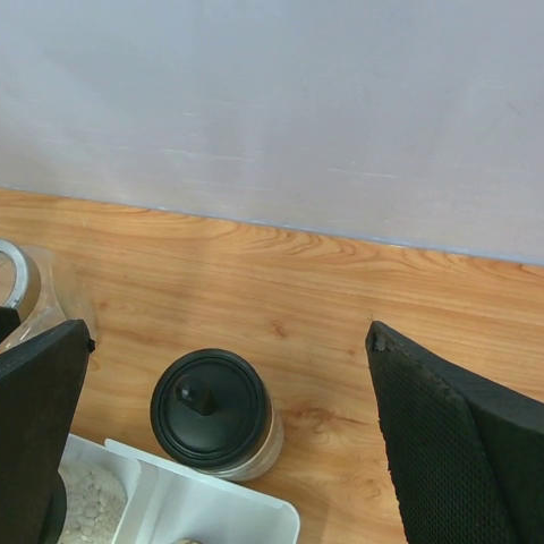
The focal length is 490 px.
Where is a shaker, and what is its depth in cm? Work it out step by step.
Position in the image: (217, 424)
Edge pixels: (161, 446), (268, 393)
Apparent span = √((268 - 161)² + (446 - 393)²) = 119 px
Physical span ≈ 6.1 cm
Distance from the camera = focal length × physical span / apparent span = 490 × 6.1 / 119 = 25.1 cm
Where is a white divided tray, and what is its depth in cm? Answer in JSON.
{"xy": [184, 504], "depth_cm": 33.1}
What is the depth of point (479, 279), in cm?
37.1
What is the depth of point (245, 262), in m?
0.408
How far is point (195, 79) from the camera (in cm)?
29.0
